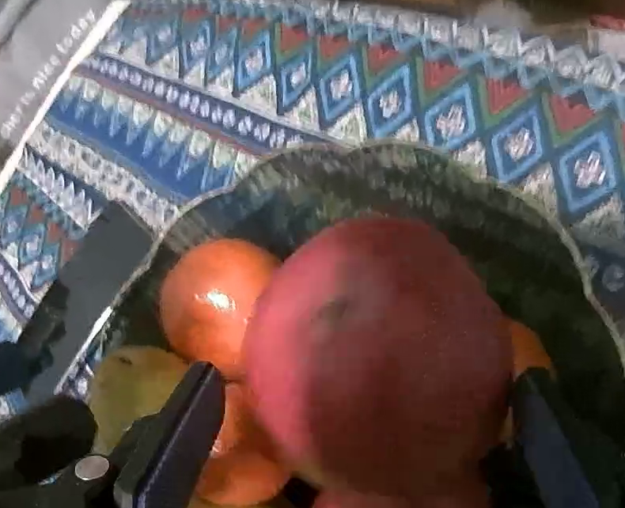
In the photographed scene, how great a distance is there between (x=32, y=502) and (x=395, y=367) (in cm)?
8.0

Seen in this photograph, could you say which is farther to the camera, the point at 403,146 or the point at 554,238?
the point at 403,146

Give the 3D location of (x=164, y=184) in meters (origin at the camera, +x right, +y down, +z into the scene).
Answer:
(-0.103, -0.047, 0.326)

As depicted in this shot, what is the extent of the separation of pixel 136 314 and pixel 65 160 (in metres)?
0.211

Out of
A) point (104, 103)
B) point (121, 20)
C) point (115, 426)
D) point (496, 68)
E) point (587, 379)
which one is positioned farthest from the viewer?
point (121, 20)

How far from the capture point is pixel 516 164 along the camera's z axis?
20.9 centimetres

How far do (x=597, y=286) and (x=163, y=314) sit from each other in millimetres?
195

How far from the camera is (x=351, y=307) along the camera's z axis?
4.21 inches

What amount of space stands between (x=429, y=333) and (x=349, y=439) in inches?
1.19

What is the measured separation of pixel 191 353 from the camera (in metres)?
0.211

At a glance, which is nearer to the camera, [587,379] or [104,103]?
[587,379]

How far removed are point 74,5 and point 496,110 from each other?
441 mm

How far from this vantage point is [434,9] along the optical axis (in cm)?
69.5

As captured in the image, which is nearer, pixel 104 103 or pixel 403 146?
pixel 403 146

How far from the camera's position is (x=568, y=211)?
7.60 inches

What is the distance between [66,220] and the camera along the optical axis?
1.189 feet

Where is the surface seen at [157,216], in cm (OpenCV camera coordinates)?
(-10.7, -2.5, 32.3)

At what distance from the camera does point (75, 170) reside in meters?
0.373

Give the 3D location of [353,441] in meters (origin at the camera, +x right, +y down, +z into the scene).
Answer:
(0.009, 0.042, 0.104)

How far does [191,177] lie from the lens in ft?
1.037

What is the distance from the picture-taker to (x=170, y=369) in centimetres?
19.4

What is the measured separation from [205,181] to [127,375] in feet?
0.514

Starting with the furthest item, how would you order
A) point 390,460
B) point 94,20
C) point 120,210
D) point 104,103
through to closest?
point 94,20 > point 104,103 > point 120,210 > point 390,460
